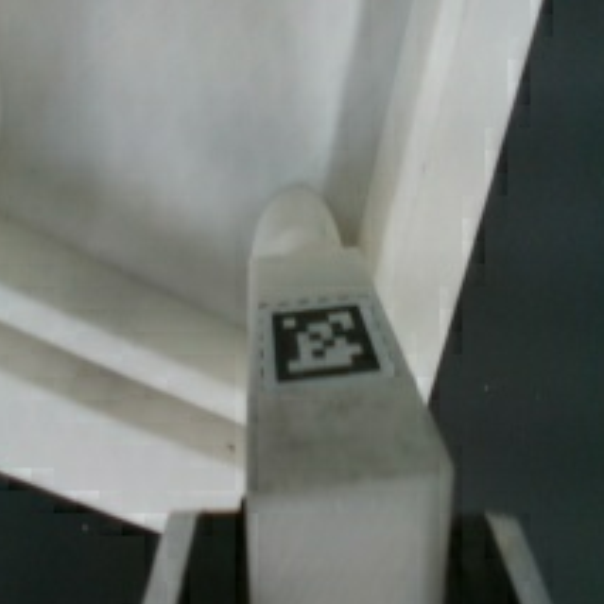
- Estimate how far from the lens the spot at pixel (242, 270) is.
- 0.162 m
- Estimate how far from the lens the spot at pixel (214, 392) is.
- 0.151 m
- Estimate how far from the lens the spot at pixel (594, 401) is.
- 0.194 m
- Estimate how far from the lens the spot at pixel (38, 324) is.
- 0.143 m
- Estimate how far from the lens the spot at pixel (526, 143) is.
- 0.165 m
- Estimate how far from the lens the spot at pixel (321, 344) is.
- 0.083 m
